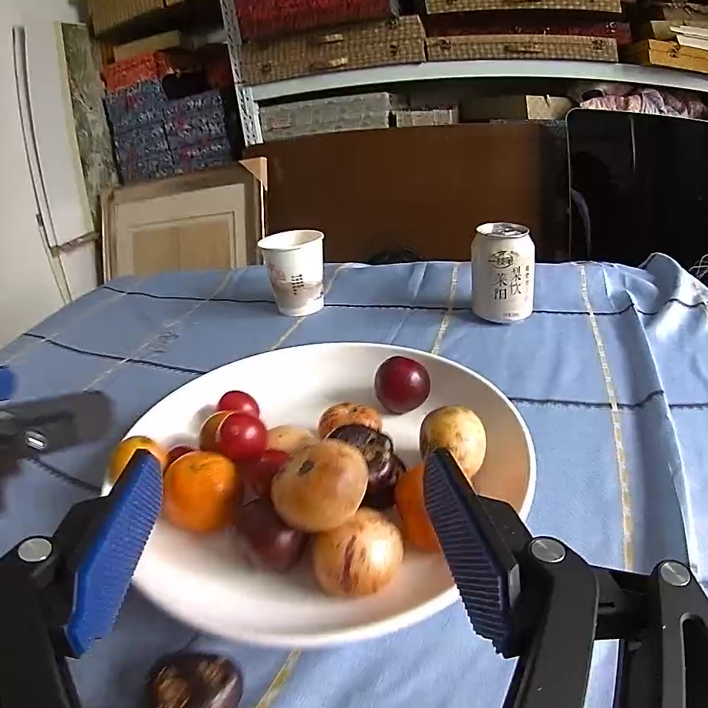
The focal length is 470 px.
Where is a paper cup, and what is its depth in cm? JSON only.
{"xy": [289, 253], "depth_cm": 49.5}
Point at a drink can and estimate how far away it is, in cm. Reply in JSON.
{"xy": [502, 250], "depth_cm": 40.5}
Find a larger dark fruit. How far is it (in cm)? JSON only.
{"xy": [191, 689], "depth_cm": 15.5}
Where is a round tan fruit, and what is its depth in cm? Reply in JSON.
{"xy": [319, 489], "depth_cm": 19.7}
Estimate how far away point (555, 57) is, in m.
0.924
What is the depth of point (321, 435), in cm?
29.2
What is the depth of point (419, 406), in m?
0.330
